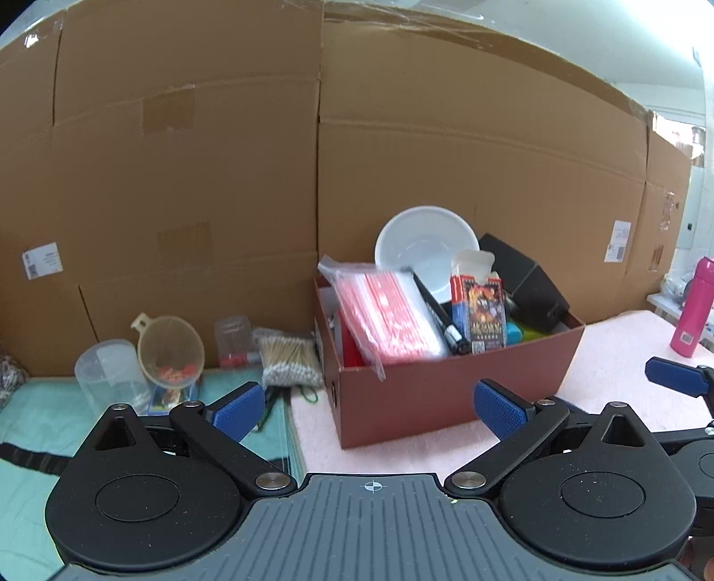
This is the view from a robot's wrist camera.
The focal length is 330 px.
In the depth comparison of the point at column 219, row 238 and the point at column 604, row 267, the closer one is the point at column 219, row 238.
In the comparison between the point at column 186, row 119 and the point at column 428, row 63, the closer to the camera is the point at column 186, row 119.
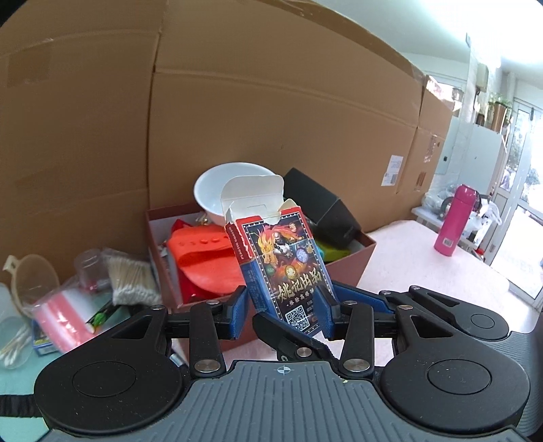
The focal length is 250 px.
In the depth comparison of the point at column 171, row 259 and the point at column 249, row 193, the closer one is the point at column 249, row 193.
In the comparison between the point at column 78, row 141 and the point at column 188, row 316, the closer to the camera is the point at column 188, row 316.
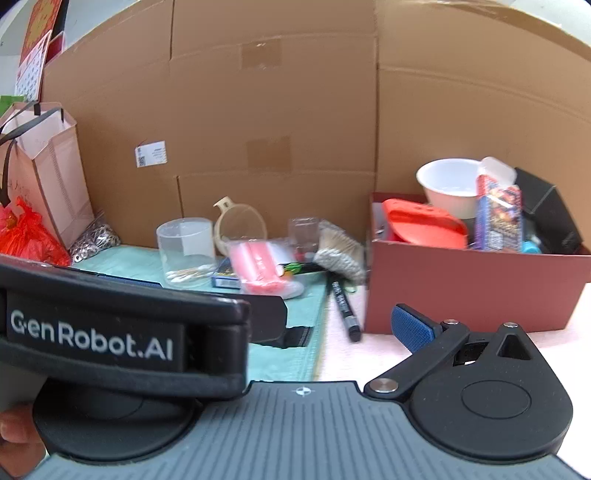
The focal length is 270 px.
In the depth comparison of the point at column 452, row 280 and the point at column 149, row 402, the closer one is the point at column 149, row 402.
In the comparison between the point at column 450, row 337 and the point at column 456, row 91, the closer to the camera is the point at column 450, row 337.
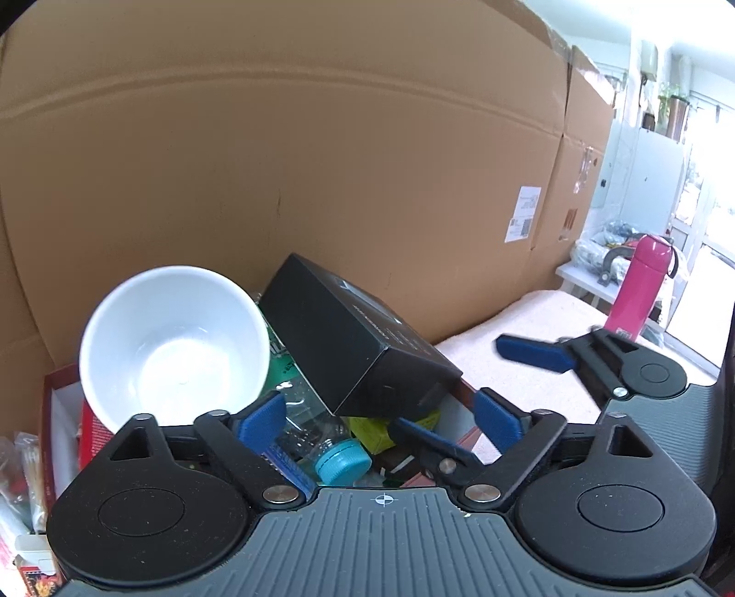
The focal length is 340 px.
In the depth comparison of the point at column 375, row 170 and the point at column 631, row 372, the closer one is the point at column 631, row 372.
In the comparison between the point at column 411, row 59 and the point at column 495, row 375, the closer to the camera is the point at column 411, row 59.
